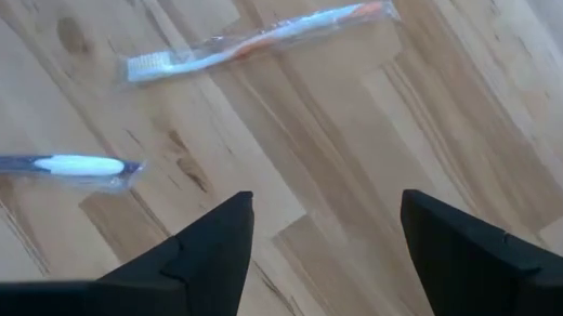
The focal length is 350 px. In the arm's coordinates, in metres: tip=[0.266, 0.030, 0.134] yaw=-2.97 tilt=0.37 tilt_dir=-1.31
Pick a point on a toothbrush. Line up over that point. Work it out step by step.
Toothbrush: at (153, 66)
Going straight down, the gripper lands at: (321, 168)
Offset right in the image ≈ -0.120 m
Offset up in the image ≈ 0.074 m
Image right, in the arm's axes = (cos(yaw), sin(yaw)) = (cos(-2.97), sin(-2.97)) = (-0.985, -0.171)
Image up, in the arm's axes = (-sin(yaw), cos(yaw)) = (0.171, -0.985)
Move = offset right · image right + offset up · image up = -0.120 · (-0.985, -0.171) + 0.074 · (0.171, -0.985) = (0.131, -0.052) m
Target = tip + move = (0.266, 0.030) + (0.131, -0.052) = (0.397, -0.022) m
Length of the move = √(0.131² + (-0.052)²) = 0.141 m
Lined up before the move (within 0.02 m)? 0.141 ≥ 0.02, so no
